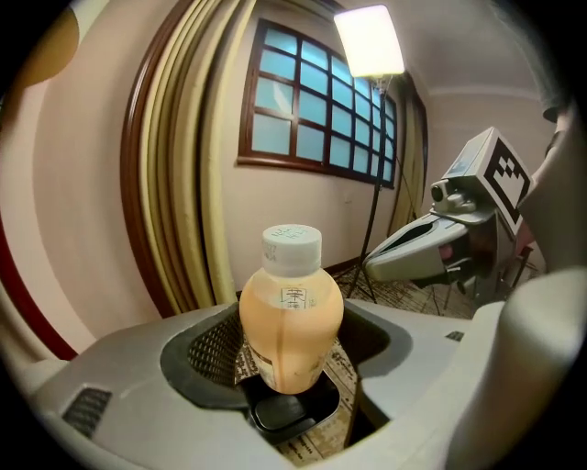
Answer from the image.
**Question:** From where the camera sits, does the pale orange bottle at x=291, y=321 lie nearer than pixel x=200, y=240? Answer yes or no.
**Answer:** yes

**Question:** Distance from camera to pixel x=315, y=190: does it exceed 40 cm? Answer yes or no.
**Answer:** yes

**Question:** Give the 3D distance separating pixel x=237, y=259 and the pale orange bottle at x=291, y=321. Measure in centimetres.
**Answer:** 81.2 cm

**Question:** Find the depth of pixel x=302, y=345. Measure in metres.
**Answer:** 0.067 m

